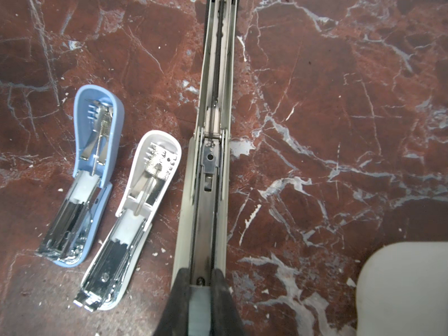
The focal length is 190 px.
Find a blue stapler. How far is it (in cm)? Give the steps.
Pixel: (98, 109)
Edges: (62, 266), (107, 90)
Size in the image = sqrt((107 - 62)^2 + (266 - 90)^2) = 182 px
Actual size: about 11.2 cm
Distance from the camera = focal length * actual size / size in the image = 190 * 11.2 / 182 = 11.7 cm
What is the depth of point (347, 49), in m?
0.18
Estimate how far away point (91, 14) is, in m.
0.18
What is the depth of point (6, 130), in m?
0.15
